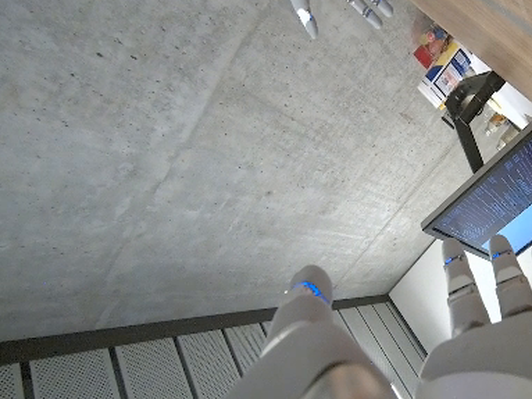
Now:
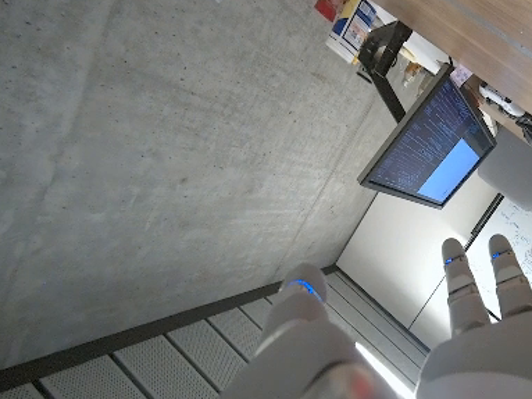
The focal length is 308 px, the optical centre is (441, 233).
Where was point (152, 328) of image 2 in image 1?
[214, 321]
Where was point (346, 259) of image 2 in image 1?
[398, 291]
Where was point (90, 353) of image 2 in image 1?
[160, 333]
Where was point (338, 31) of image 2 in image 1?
[431, 77]
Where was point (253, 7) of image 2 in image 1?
[359, 49]
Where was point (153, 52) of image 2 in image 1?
[267, 79]
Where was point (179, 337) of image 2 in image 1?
[234, 334]
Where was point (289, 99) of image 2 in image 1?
[375, 134]
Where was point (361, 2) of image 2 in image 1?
[458, 51]
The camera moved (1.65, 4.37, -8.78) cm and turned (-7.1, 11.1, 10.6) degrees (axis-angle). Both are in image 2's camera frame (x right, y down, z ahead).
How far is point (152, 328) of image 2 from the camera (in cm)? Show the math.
Same point in image 1: (214, 321)
Lens distortion: small, but non-square pixels can throw off triangulation
Estimated depth: about 141.4 cm
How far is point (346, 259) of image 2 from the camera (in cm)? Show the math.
Same point in image 1: (398, 291)
Lens distortion: small, but non-square pixels can throw off triangulation
Estimated depth: about 279.2 cm
